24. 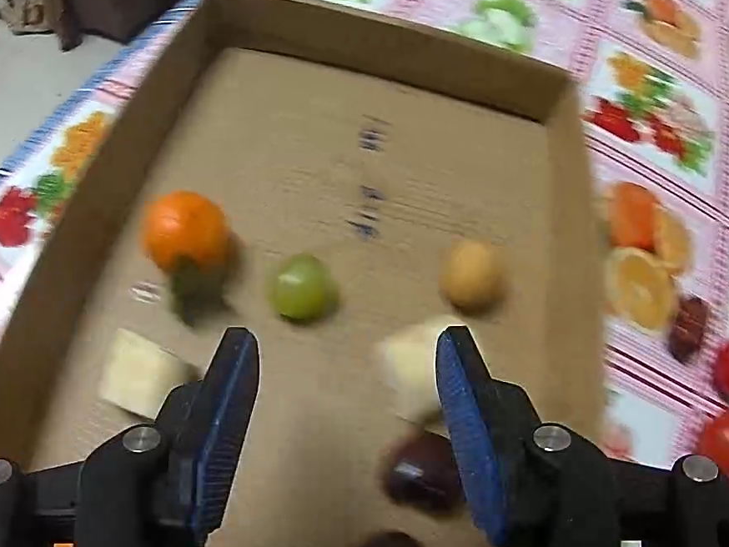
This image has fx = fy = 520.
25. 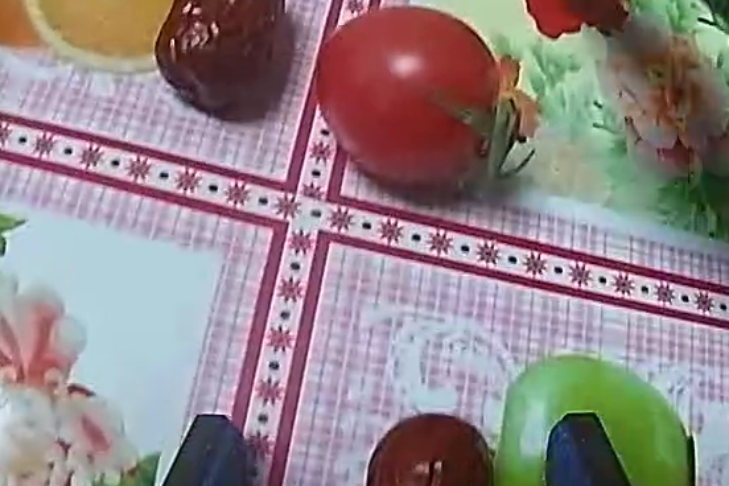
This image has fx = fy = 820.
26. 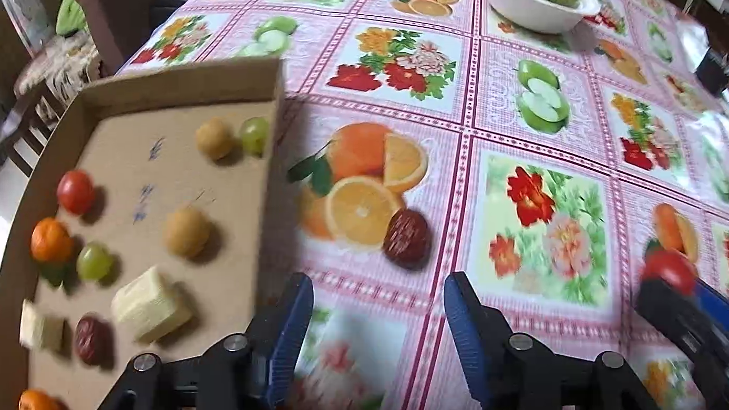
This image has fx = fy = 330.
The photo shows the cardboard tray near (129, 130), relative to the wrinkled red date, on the left.
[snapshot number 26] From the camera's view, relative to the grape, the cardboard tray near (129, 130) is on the left.
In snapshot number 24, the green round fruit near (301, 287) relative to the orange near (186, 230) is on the right.
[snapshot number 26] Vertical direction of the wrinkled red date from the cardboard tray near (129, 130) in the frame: down
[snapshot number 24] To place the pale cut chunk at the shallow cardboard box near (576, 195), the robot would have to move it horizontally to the right in the image.
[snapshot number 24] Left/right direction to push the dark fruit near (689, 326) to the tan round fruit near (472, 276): left.
